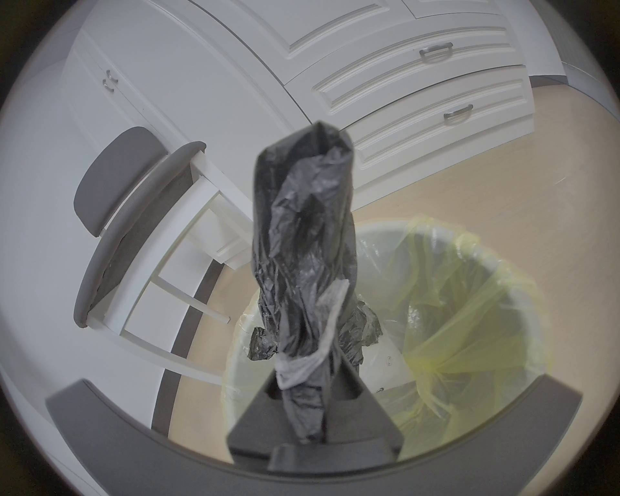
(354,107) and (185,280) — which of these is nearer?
(354,107)

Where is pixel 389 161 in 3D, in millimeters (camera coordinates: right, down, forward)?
(236, -258, 438)

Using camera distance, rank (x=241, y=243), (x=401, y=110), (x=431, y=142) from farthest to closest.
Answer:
(x=241, y=243)
(x=431, y=142)
(x=401, y=110)

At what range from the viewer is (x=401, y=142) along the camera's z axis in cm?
39.3

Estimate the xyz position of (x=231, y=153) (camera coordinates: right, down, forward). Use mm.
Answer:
(-246, -296, 451)

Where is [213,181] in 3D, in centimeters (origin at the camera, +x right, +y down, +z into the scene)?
(-15.8, -10.8, 23.9)

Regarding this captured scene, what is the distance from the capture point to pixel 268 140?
0.423 m

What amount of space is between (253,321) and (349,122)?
488 mm

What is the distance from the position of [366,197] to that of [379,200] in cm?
4.8

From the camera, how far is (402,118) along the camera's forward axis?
34.3 centimetres

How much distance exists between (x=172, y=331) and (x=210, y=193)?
90.2 cm

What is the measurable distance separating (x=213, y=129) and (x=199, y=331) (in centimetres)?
93.6

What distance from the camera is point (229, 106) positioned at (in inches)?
13.66

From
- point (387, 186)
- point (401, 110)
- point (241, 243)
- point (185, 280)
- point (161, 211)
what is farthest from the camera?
point (185, 280)

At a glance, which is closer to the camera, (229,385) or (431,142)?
(229,385)

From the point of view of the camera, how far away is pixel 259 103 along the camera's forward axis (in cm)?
34.7

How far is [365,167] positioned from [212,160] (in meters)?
0.493

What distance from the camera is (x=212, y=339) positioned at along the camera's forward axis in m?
0.625

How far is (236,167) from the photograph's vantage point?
486 mm

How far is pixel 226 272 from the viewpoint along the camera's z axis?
1.001 meters

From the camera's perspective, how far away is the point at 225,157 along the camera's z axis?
0.461m

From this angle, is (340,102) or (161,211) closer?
(161,211)

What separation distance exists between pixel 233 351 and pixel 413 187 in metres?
0.609
